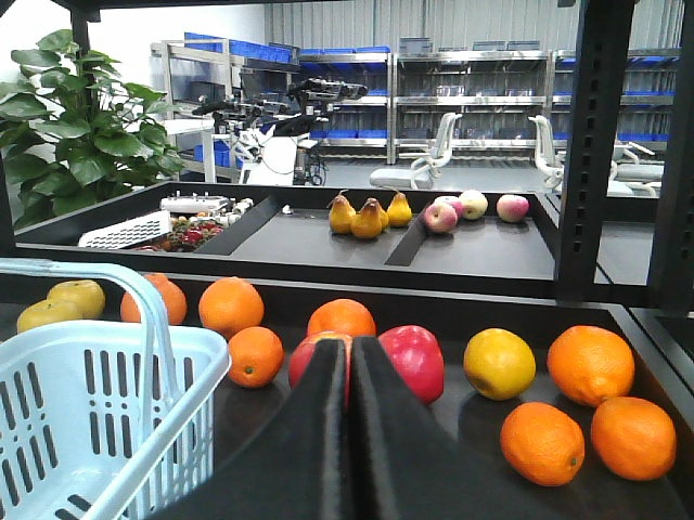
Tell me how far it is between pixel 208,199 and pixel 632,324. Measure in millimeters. 1118 mm.
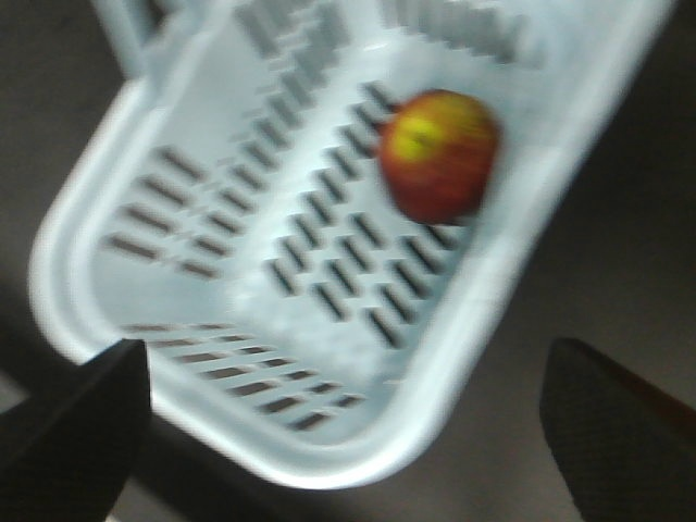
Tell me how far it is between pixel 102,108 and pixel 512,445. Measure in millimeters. 407 mm.
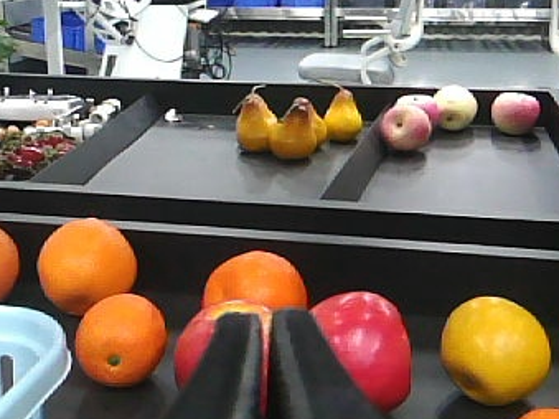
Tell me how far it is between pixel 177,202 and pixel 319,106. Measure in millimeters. 628 mm.
